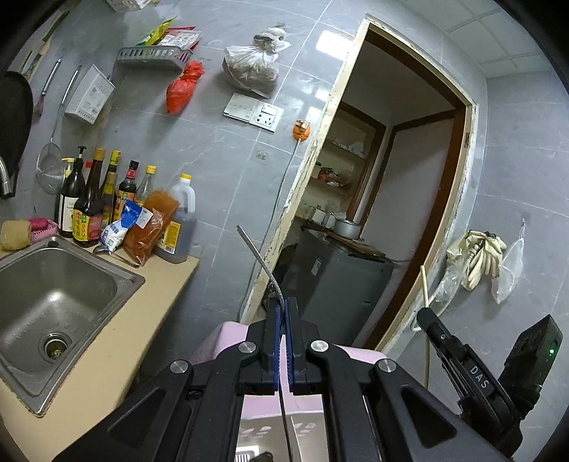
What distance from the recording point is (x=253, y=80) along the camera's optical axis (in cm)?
48.8

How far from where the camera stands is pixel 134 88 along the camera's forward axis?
48.4 centimetres

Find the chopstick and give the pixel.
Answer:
(424,284)

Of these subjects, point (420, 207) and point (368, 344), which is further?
point (420, 207)

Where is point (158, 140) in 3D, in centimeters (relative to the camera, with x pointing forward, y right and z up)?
(56.4, -39.4, 34.8)

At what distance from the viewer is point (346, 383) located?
0.200 feet

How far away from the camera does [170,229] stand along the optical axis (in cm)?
55.6

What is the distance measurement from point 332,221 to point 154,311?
1687mm

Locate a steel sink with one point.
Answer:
(53, 295)

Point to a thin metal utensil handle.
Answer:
[258, 254]

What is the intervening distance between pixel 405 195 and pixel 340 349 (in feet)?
5.39

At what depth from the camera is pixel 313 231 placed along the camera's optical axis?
1553 millimetres

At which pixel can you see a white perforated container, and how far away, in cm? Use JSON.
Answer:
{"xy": [270, 434], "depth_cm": 14.9}

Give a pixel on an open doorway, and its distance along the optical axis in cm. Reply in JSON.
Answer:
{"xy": [391, 213], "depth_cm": 150.8}

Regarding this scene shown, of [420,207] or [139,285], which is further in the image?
[420,207]

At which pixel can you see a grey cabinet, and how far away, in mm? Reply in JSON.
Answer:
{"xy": [338, 284], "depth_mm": 1203}

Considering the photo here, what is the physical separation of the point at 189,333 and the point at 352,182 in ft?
6.30

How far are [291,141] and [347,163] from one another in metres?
1.60

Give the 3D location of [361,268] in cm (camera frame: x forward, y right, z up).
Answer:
(120.6, 46.7, -11.7)

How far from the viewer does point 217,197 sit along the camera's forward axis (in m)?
0.65

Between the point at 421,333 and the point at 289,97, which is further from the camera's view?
the point at 421,333

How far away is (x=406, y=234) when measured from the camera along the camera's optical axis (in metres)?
1.28

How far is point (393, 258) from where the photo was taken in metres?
1.34
